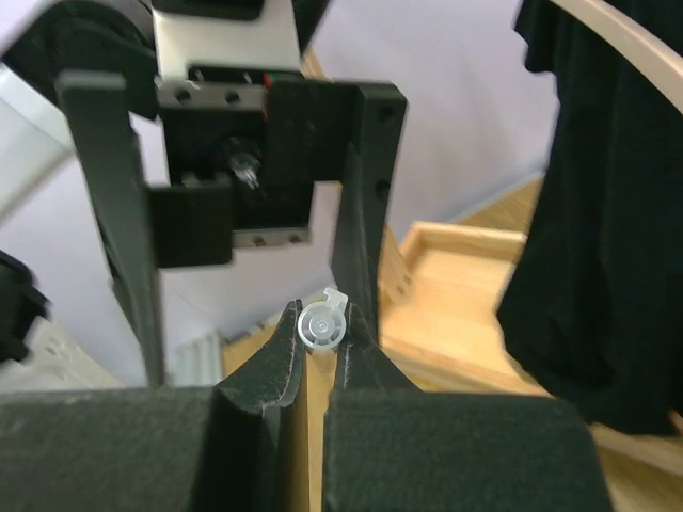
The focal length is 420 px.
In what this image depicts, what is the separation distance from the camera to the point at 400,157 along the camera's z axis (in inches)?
27.49

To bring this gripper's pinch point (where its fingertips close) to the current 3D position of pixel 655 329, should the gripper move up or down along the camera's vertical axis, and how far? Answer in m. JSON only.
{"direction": "down", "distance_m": 0.026}

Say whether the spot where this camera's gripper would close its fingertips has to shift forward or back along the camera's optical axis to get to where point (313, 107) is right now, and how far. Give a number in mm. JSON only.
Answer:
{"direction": "forward", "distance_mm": 31}

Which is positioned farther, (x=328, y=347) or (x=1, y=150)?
(x=1, y=150)

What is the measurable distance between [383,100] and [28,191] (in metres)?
0.227

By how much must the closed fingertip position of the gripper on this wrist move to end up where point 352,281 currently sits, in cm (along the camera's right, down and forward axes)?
(1.0, -0.9, 5.1)

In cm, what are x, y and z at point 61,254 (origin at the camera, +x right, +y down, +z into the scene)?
(-42.4, -0.6, 62.1)

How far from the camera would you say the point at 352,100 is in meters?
0.182

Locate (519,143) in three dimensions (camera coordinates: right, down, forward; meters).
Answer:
(0.315, -0.207, 0.751)

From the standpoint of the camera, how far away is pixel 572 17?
0.338 meters

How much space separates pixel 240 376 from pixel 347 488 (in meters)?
0.060

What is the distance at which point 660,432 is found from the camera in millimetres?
344

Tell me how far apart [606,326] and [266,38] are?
34.2 centimetres

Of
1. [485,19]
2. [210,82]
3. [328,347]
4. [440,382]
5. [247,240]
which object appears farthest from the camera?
[485,19]

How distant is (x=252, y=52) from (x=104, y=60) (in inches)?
3.45

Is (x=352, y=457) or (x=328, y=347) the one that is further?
(x=328, y=347)

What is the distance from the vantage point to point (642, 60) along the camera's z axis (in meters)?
0.229

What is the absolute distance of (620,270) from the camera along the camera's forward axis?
0.286 m

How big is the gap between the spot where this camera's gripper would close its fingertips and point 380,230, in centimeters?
5.6

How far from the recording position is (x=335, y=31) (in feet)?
1.844

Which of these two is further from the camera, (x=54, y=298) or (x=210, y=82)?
(x=54, y=298)

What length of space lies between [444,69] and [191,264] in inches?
22.08

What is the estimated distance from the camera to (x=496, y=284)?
608 mm

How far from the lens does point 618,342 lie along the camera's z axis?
31.6 centimetres

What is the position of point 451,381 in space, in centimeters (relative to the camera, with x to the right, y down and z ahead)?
(13.0, 14.9, 50.6)

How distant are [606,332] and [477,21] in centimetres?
48.6

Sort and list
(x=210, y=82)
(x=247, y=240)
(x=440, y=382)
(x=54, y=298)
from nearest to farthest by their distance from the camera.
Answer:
(x=210, y=82) < (x=247, y=240) < (x=440, y=382) < (x=54, y=298)
